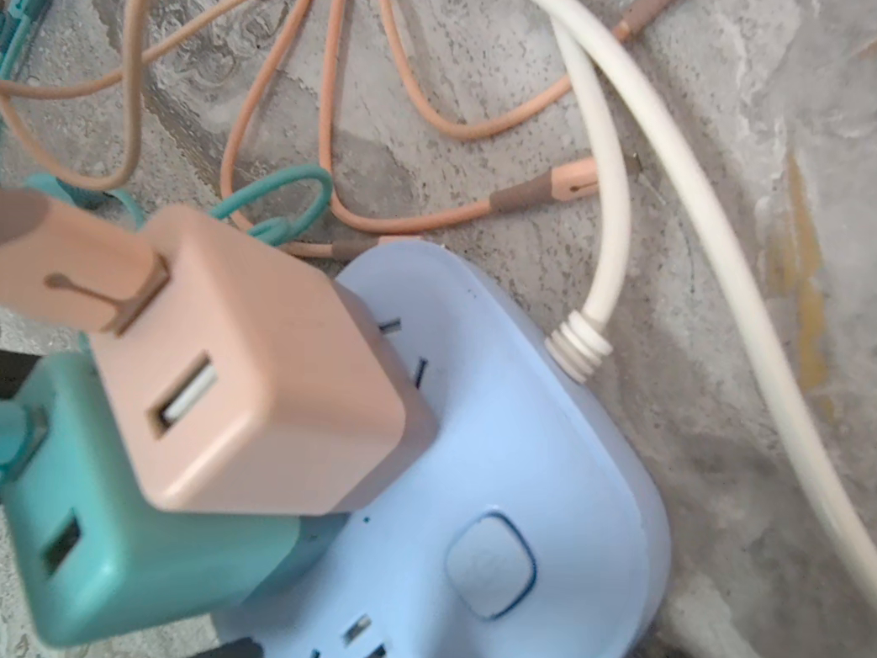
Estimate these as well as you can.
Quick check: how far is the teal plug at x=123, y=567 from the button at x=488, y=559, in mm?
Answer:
56 millimetres
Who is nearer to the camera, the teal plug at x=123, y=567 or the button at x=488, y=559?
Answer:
the teal plug
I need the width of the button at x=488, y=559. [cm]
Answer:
1.5 centimetres
